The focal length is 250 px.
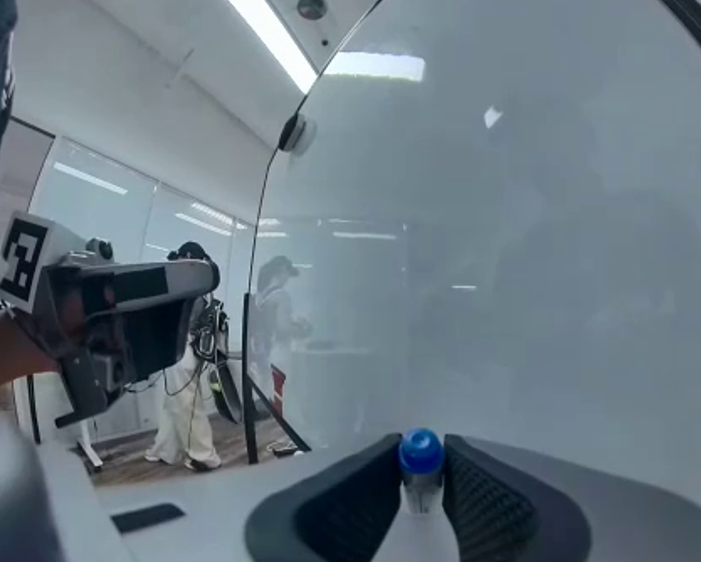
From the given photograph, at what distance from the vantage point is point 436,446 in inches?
3.22

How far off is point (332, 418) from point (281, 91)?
3193 mm

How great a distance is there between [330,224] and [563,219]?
315mm

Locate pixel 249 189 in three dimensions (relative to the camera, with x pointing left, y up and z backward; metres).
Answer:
(1.326, 1.181, -3.307)

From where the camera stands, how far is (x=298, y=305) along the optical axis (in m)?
0.469

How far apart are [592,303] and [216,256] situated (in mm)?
3423

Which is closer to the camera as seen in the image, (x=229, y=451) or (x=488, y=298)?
(x=488, y=298)

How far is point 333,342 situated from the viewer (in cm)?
32.6

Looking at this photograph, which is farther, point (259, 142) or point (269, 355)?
point (259, 142)

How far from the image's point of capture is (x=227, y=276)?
125.31 inches

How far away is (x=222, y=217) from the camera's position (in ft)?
10.016

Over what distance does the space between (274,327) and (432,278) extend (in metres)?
0.511

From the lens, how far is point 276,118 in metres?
2.915

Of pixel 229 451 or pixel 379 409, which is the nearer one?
pixel 379 409

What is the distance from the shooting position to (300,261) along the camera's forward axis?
0.491 meters

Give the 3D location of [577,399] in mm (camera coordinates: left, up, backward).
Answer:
(-106, -56, -81)

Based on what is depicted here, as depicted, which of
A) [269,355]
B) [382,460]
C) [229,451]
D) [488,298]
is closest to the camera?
[382,460]

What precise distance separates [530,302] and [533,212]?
2.05 inches

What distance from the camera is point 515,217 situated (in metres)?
0.129

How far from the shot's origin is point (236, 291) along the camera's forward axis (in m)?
3.300

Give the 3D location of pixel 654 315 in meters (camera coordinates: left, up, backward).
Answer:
(-0.123, -0.010, -0.057)

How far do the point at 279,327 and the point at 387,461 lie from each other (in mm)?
522

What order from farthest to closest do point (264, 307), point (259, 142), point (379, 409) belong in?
point (259, 142) > point (264, 307) > point (379, 409)
